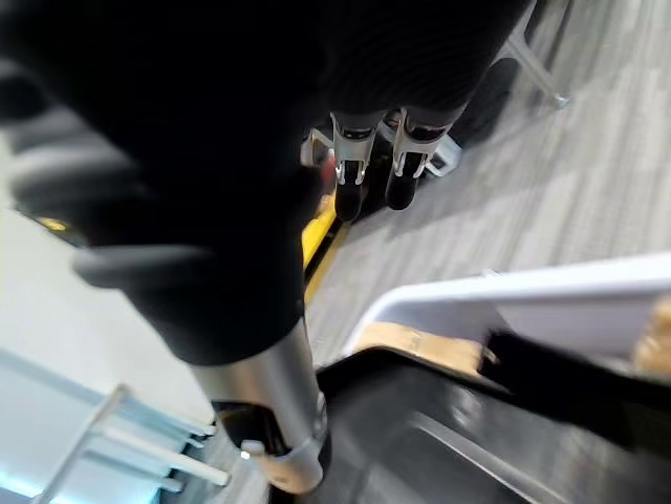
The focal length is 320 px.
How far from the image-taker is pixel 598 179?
2.511 feet

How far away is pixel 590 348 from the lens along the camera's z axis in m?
0.167

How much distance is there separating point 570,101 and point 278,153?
1302 mm

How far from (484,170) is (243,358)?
1305 mm

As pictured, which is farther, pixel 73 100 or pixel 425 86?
pixel 425 86

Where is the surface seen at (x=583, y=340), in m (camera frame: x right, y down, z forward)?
(0.137, 0.041, 0.168)

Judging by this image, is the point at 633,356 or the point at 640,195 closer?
the point at 633,356

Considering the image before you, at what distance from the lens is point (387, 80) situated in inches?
2.40

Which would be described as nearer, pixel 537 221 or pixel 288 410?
pixel 288 410

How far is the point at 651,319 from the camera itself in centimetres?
13.9

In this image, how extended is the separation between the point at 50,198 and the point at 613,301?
20.5 cm

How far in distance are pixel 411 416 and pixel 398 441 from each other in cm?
1.4

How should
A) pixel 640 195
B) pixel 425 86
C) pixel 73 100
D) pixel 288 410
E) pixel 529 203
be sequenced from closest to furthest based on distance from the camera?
pixel 73 100, pixel 425 86, pixel 288 410, pixel 640 195, pixel 529 203

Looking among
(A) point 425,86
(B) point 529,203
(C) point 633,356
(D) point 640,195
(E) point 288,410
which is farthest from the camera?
(B) point 529,203

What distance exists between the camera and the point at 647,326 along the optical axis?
142 millimetres

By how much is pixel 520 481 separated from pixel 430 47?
0.160 meters

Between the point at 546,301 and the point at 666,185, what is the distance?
75.0 centimetres

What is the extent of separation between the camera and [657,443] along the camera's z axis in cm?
7.7

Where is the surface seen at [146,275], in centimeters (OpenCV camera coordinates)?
(-3.7, 0.2, 6.4)

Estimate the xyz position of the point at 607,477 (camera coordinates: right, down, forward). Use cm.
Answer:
(7.3, 5.5, 7.9)

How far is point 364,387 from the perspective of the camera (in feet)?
0.860

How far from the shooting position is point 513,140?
44.33 inches

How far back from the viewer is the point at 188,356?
3.31 inches
